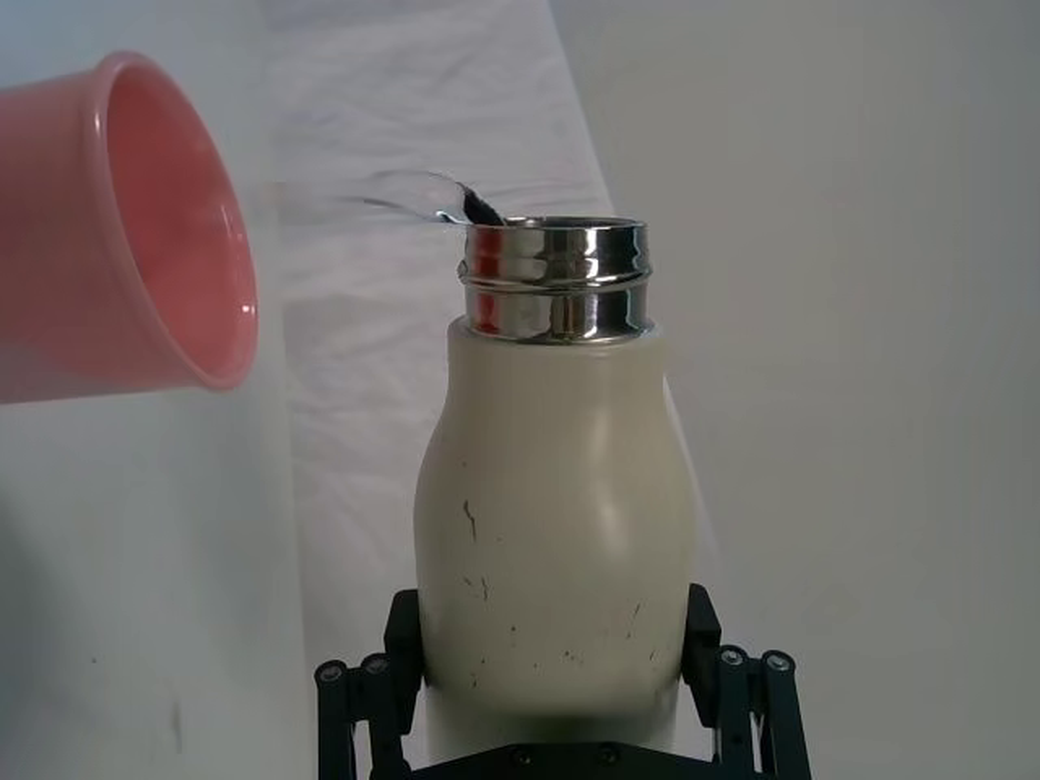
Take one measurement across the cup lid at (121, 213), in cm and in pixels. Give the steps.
Actual span: about 6.0 cm
Edges: (113, 56), (130, 390)
Apparent span = sqrt((130 - 113)^2 + (390 - 56)^2) = 334 px
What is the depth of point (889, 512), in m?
0.746
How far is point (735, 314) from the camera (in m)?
0.817
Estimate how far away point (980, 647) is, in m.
0.688
